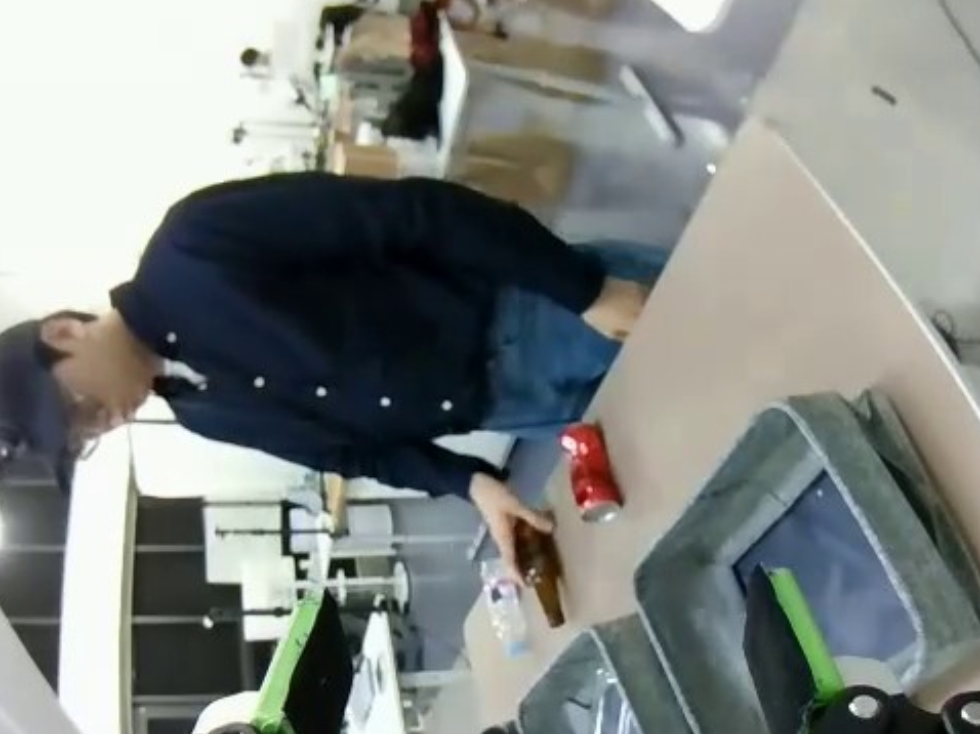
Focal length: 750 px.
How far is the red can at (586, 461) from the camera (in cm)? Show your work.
Physical span ~ 12.6 cm
Endpoints: (575, 425), (604, 519)
Span in the image = sqrt((604 - 575)**2 + (519 - 425)**2) = 98 px
Distance = focal length * physical span / span in the image = 750 * 12.6 / 98 = 96.4 cm
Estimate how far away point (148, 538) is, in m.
5.675
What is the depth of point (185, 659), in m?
5.496
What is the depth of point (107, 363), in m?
0.911
